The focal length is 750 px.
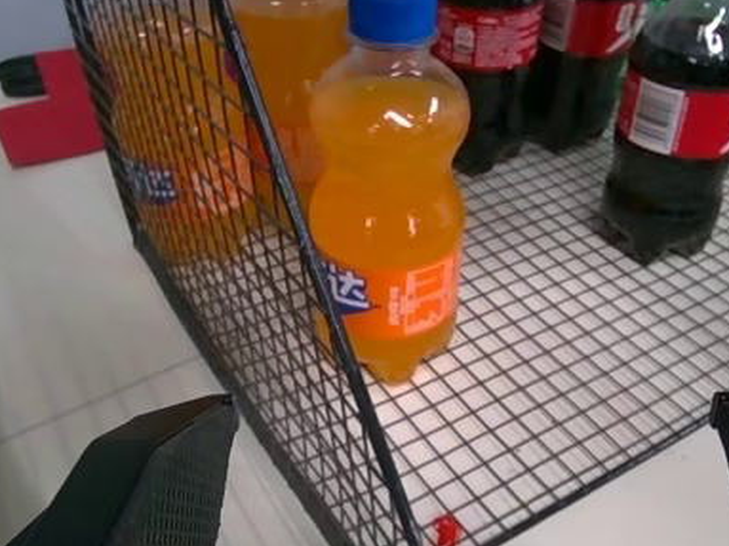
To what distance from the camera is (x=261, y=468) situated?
284mm

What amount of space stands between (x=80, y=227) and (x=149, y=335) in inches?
4.11

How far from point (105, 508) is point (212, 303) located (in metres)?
0.294

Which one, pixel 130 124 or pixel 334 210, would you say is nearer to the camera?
pixel 334 210

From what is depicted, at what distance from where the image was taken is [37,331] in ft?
1.164

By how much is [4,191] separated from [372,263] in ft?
0.904

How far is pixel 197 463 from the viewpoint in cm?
8.9

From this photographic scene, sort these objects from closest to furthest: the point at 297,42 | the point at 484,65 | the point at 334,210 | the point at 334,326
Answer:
the point at 334,326, the point at 334,210, the point at 297,42, the point at 484,65

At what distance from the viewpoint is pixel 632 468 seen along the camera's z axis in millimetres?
277

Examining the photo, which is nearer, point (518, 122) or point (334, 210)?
point (334, 210)

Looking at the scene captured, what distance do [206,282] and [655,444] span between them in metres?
0.211

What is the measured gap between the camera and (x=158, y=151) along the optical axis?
0.334 m

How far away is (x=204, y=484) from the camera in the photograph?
0.091 metres

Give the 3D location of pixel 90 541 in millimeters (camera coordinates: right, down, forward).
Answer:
(-24, 23, 64)

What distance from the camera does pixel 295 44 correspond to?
1.097 ft

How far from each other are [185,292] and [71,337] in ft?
0.182

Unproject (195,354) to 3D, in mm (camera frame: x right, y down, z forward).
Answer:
(-76, 37, 340)

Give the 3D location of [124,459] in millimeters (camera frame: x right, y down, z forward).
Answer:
(-24, 19, 76)

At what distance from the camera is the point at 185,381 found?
0.326 metres

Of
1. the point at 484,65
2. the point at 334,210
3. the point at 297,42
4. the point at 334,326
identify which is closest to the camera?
the point at 334,326

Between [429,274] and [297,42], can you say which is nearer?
[429,274]

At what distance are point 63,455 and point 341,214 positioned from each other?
146 millimetres

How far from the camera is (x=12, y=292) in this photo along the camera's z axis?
37.9 centimetres
